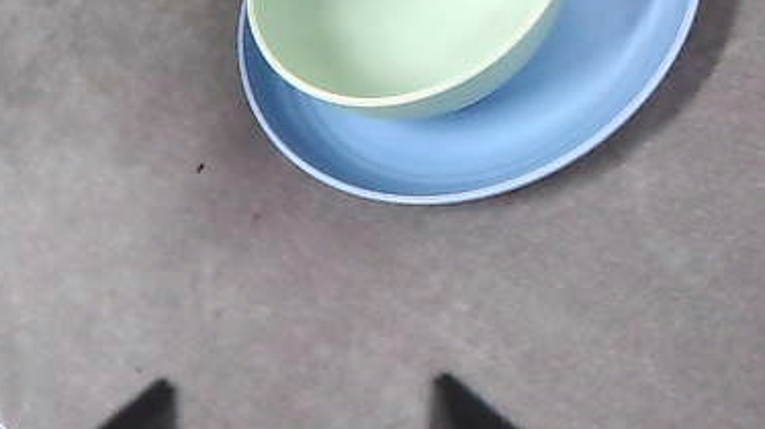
In the photo, the blue plate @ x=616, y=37 is found to the right of the gripper.
The approach-axis offset between the TCP and the blue plate is 26.8 cm.
